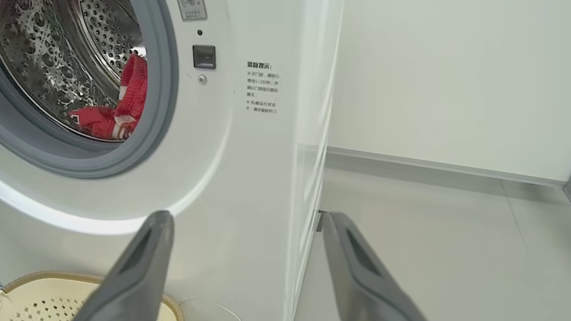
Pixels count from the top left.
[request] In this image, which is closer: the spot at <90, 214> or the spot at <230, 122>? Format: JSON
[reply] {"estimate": "spot at <230, 122>"}
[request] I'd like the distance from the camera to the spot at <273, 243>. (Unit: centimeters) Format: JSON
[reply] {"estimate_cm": 41.0}
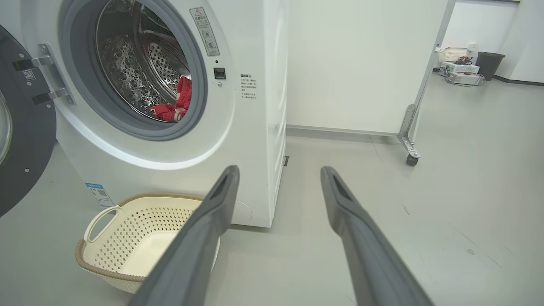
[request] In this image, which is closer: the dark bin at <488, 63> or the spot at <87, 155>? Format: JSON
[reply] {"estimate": "spot at <87, 155>"}
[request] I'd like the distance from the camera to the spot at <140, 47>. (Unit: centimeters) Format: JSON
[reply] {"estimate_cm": 65.0}
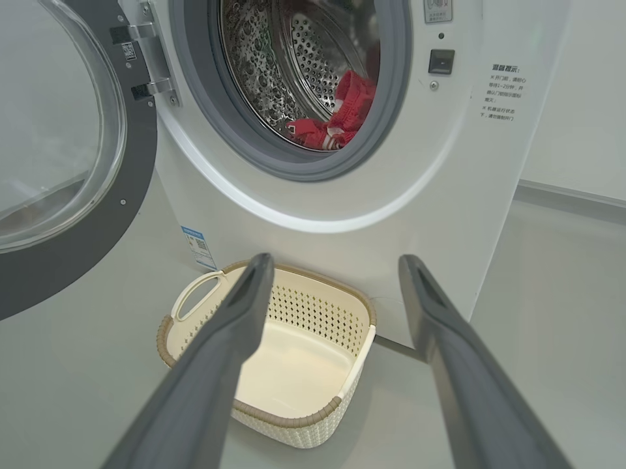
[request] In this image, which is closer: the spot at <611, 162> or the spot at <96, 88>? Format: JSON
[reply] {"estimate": "spot at <96, 88>"}
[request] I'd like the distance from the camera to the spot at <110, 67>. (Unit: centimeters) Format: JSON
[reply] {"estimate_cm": 38.6}
